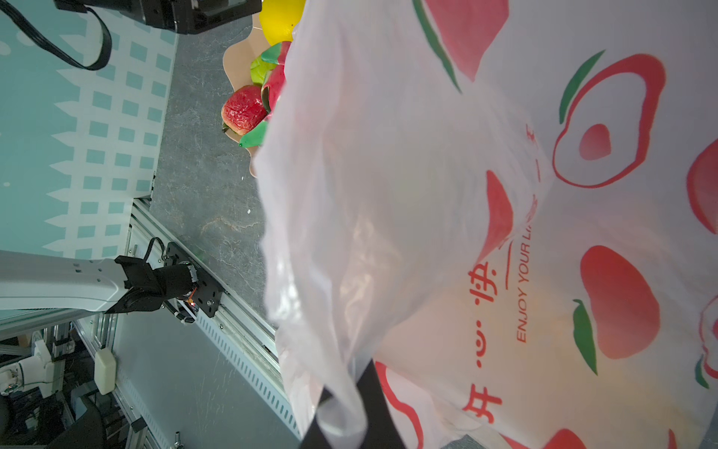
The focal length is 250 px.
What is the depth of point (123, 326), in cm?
72.8
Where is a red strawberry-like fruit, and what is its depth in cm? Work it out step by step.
Position in the image: (244, 109)
Opposite edges: (233, 94), (259, 122)
Apparent span = √((259 - 233)² + (122 - 94)²) = 38 px
Actual span ≈ 5.1 cm
Depth = focal length × actual span / apparent span = 250 × 5.1 / 38 = 33.6 cm
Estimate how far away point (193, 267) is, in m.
0.531
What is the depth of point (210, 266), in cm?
52.3
